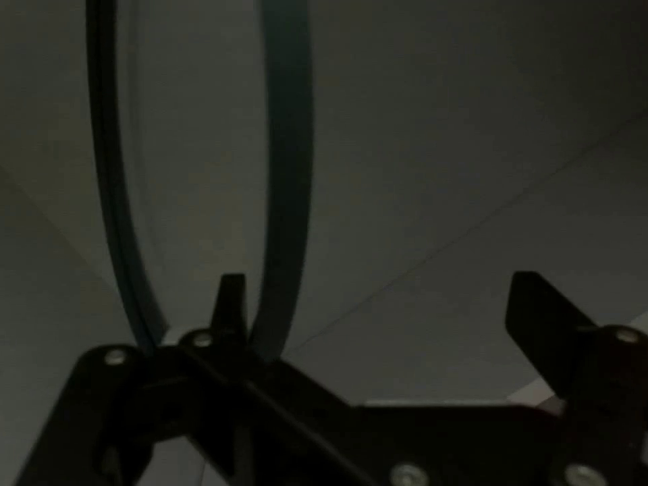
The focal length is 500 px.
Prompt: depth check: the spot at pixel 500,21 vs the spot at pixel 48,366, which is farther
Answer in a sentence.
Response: Depth comparison of the spot at pixel 500,21 and the spot at pixel 48,366: the farther is the spot at pixel 500,21.

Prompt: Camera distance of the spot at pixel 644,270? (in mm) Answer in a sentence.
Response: From the viewpoint of this photo, the spot at pixel 644,270 is 350mm away.

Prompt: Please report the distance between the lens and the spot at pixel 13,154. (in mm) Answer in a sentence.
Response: The distance between the lens and the spot at pixel 13,154 is 460mm.

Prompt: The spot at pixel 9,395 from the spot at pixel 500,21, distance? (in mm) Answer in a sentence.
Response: A string stretched from the spot at pixel 9,395 to the spot at pixel 500,21 would measure 493mm.

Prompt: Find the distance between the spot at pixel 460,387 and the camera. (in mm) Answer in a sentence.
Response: The spot at pixel 460,387 sits 372mm from the camera.

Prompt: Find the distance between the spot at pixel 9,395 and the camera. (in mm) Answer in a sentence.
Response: Along the camera's viewing axis, the spot at pixel 9,395 is 315mm out.

